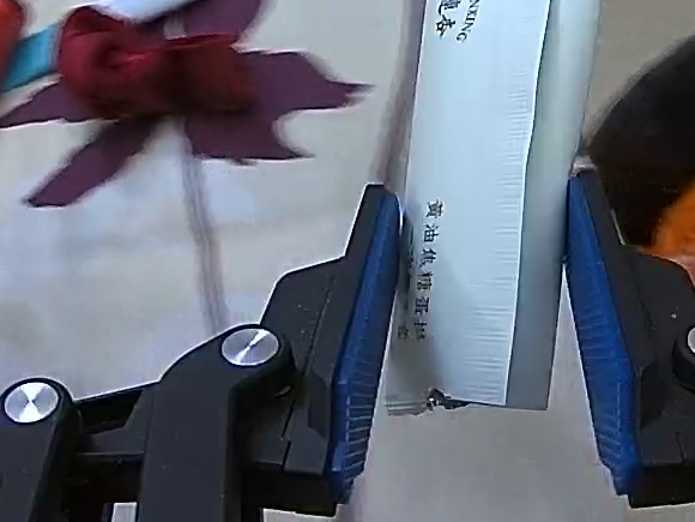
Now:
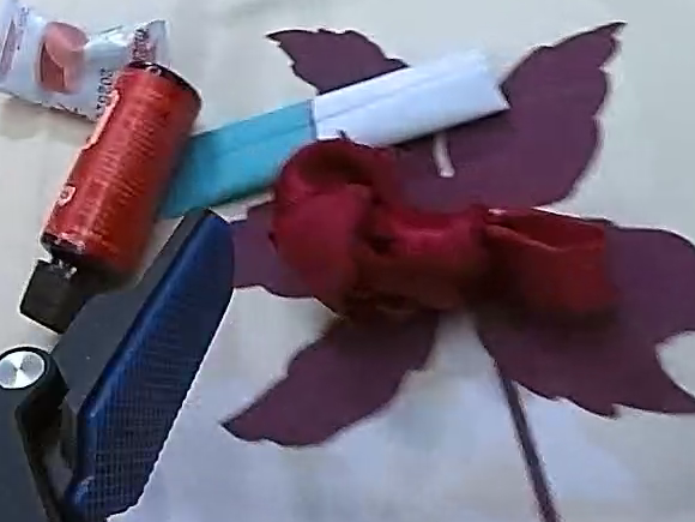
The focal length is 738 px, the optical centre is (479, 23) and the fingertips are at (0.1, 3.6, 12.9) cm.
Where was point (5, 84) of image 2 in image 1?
out of view
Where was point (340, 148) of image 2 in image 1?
[89, 11]
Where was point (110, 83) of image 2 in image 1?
out of view
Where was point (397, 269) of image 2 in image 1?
[122, 81]
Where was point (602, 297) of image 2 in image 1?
[236, 84]
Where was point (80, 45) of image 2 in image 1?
out of view
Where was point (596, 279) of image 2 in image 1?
[233, 72]
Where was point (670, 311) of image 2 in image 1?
[292, 99]
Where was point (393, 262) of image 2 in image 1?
[120, 77]
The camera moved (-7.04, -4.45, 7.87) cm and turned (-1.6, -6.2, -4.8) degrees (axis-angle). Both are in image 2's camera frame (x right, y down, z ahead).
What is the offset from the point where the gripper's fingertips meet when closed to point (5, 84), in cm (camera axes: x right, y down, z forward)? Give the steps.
In image 1: out of view, so can't triangulate
Estimated depth: about 19.1 cm
Right of the camera: about -14.5 cm
Down from the camera: about 1.9 cm
From the fingertips = (right, down, depth) - fingertips = (-14.5, 1.9, 19.1) - (0.1, 3.6, 12.9) = (-14.6, -1.7, 6.2) cm
Between the fingers? no
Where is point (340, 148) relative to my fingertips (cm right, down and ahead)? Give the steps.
In image 1: (89, 11)
Lens distortion: large, but it has little effect on this depth
Without the rotation = (89, 11) rotated by (1.6, 6.2, 4.8) degrees = (189, -36)
Shift in y = -36 - 148 = -184 px
Pixels from centre = -36 - 23 = -59 px
Depth = (focal length * move down - pixels from centre * move ahead) / shift = (738 * (-4.45) - (-59) * 7.87) / (-184) = (-3284.1 - (-464.33)) / (-184) = -2819.77 / (-184) = 15.3 cm
Right of the camera = (x - centre x) * depth / focal length = (340 - 479) * 15.3 / 738 = -2.9 cm
Down from the camera = (y - centre y) * depth / focal length = (148 - 23) * 15.3 / 738 = 2.6 cm
From the fingertips = (right, down, depth) - fingertips = (-2.9, 2.6, 15.3) - (0.1, 3.6, 12.9) = (-3.0, -1.0, 2.4) cm
Between the fingers? no
